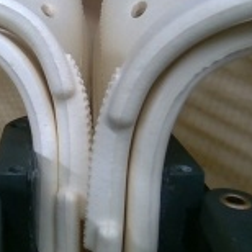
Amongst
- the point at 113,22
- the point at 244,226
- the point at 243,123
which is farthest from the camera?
the point at 243,123

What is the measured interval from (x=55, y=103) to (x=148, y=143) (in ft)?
0.081

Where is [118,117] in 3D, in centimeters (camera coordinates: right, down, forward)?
(-0.2, -0.2, 7.4)

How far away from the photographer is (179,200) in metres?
0.081

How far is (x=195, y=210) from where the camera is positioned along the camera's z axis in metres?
0.081

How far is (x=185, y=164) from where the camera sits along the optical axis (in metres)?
0.082

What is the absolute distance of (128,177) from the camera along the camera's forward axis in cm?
8.0

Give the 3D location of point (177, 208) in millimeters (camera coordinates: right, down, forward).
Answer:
(11, 18, 81)

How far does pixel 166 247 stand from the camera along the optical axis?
0.082m

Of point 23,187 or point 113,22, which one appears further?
point 113,22

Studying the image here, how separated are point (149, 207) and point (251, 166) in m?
0.113

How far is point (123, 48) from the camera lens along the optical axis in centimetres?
11.4

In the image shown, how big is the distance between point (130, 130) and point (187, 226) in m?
0.025

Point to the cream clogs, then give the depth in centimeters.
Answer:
[67,94], 8.4 centimeters

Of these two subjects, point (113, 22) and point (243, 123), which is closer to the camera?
point (113, 22)

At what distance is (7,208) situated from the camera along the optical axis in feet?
0.246

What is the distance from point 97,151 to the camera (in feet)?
0.255

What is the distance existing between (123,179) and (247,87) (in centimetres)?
13.0
